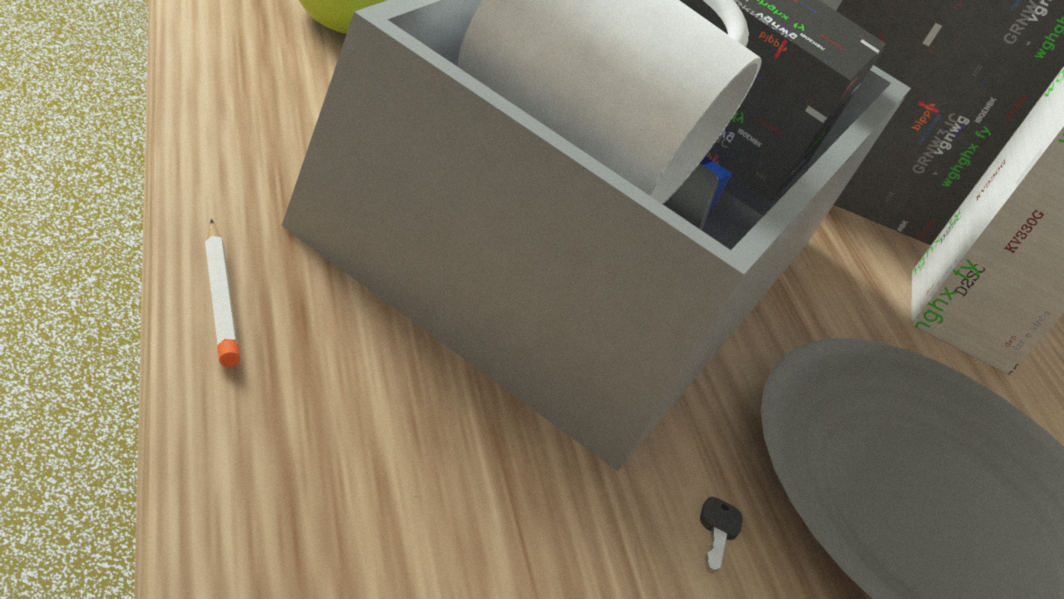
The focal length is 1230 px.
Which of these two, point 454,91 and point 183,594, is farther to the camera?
point 454,91

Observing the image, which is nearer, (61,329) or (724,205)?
(724,205)

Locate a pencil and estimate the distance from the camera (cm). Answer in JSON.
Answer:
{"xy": [221, 299], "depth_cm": 52.7}

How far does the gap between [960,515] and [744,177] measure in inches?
8.63

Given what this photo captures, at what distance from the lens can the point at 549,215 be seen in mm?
519

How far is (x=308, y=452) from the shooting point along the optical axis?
49.2cm

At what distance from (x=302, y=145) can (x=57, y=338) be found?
793mm

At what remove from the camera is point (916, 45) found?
777 mm

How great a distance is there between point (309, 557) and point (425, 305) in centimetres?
15.3

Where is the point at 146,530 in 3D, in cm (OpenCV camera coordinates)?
(-13.9, 8.3, 44.2)

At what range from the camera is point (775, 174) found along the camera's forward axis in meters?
0.69

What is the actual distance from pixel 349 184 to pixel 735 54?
7.21 inches

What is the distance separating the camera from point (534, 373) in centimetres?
55.6

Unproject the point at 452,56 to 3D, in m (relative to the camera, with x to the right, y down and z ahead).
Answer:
(-0.040, -0.123, 0.621)

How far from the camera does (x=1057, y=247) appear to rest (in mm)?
713

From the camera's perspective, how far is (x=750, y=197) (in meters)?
0.79

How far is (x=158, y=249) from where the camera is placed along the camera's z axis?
0.55 meters

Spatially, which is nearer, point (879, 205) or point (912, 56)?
point (912, 56)
